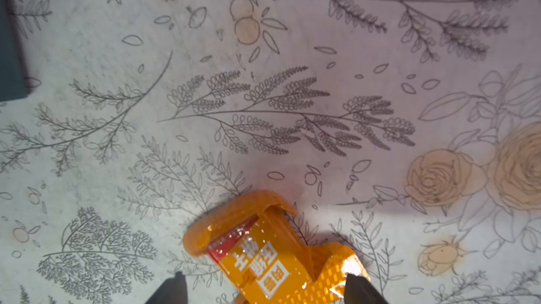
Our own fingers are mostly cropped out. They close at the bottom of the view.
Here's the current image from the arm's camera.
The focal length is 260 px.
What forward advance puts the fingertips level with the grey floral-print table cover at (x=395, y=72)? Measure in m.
Roughly 0.049 m.
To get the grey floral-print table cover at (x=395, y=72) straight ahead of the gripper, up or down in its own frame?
Up.
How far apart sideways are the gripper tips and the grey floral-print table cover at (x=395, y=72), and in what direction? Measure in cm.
Right by 5.5 cm.
